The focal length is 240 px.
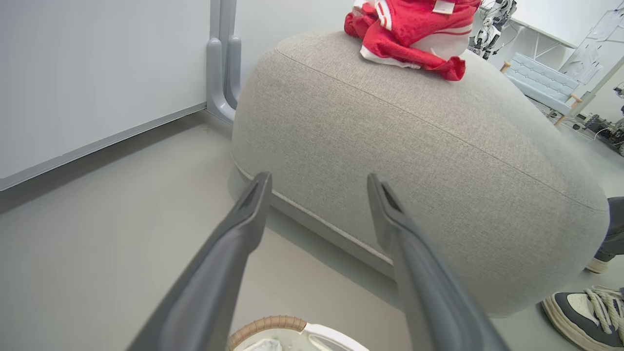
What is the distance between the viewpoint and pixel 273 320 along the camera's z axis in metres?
0.235

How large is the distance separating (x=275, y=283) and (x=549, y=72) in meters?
2.913

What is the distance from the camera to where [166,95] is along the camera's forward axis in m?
0.499

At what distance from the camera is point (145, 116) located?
0.480 meters

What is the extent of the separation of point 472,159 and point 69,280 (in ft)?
1.848

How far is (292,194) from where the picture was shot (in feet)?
1.282

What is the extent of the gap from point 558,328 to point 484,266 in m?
0.439

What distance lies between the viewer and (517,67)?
6.968ft

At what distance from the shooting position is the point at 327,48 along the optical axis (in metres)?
0.337

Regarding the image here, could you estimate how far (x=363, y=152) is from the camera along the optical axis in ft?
0.993

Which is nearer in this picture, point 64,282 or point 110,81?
point 64,282

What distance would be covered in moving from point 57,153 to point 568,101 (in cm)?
316.4

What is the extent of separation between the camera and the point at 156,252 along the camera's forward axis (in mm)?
383

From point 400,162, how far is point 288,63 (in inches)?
7.85

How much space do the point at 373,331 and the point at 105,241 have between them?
46.9 centimetres

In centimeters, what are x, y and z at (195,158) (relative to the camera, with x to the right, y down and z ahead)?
(-27.7, -2.1, 55.9)

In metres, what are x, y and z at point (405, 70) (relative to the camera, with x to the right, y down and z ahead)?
(0.131, -0.135, 0.331)

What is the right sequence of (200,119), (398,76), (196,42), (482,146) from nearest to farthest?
(482,146) < (398,76) < (196,42) < (200,119)

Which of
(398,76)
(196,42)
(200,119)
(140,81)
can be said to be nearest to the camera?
(398,76)

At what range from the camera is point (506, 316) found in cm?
34.6

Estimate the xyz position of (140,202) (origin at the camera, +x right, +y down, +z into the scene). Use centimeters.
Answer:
(-32.4, 6.7, 43.9)

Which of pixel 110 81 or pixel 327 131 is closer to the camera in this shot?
pixel 327 131

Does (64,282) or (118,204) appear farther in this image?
(118,204)
